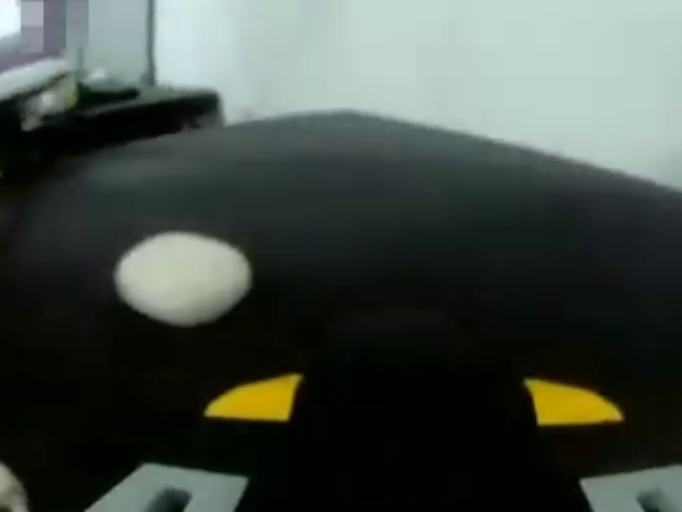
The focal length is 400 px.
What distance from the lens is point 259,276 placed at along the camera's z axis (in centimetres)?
19.2

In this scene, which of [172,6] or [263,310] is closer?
[263,310]

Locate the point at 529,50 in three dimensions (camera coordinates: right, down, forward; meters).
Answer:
(0.209, -0.232, 0.371)

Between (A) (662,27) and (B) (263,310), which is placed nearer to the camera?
(B) (263,310)

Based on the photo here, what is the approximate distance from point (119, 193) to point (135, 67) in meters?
1.84

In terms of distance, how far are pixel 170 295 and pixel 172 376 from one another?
32mm

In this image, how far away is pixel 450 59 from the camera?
18.26 inches

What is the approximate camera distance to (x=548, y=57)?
0.36m

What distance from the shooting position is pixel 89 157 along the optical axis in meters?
0.45

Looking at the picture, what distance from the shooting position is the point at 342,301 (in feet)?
0.57

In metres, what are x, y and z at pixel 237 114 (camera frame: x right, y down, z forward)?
(-0.303, -0.383, 1.046)

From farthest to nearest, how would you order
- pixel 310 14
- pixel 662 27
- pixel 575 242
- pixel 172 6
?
pixel 172 6 > pixel 310 14 > pixel 662 27 > pixel 575 242

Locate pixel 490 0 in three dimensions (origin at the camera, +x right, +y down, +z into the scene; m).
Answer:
(0.169, -0.304, 0.381)

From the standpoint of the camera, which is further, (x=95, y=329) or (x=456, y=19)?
(x=456, y=19)

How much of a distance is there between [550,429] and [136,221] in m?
0.27

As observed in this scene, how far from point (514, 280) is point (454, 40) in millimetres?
400

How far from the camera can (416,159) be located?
374 millimetres

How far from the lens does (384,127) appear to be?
1.718 feet

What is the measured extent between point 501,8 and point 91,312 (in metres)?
0.49

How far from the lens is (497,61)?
41.0cm

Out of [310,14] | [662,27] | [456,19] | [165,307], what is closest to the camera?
[165,307]

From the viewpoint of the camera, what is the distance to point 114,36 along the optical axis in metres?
1.55

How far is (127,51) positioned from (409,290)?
2.09 metres
